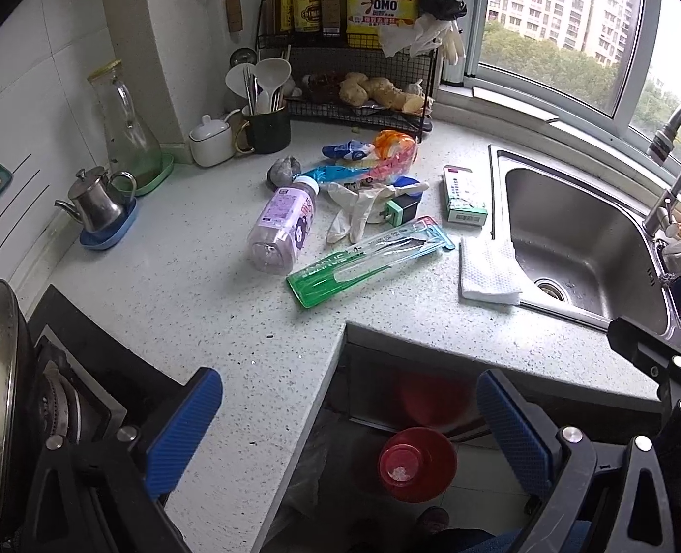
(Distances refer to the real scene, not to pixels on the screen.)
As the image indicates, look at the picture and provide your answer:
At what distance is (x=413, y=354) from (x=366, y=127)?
17.31 inches

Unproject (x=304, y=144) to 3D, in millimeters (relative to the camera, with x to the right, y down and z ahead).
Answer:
(-66, -241, 519)

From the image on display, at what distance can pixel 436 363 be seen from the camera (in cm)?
31.3

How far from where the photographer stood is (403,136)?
428 millimetres

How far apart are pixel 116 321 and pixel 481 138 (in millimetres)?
709

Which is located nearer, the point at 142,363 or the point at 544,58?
the point at 142,363

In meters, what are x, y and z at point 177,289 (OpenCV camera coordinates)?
(-0.205, 0.016, 0.347)

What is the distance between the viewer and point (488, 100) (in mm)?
497

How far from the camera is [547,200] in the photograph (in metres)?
0.517

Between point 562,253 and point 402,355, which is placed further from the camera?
point 562,253

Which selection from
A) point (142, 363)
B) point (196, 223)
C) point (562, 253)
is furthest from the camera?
point (562, 253)

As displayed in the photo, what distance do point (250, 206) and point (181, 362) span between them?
240 millimetres

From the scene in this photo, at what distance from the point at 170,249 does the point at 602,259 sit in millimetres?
872

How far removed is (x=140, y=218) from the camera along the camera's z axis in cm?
43.4

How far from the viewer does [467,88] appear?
54.1 centimetres

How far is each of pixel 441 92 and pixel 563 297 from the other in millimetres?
506

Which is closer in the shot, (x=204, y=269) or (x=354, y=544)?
(x=204, y=269)

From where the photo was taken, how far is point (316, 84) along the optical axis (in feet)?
1.725

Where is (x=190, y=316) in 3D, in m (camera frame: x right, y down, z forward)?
(-0.176, 0.046, 0.324)

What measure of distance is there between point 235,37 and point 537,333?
685mm

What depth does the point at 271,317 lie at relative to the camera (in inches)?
12.67

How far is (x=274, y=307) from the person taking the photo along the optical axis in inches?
12.95

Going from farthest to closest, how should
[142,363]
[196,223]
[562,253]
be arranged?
[562,253] > [196,223] > [142,363]
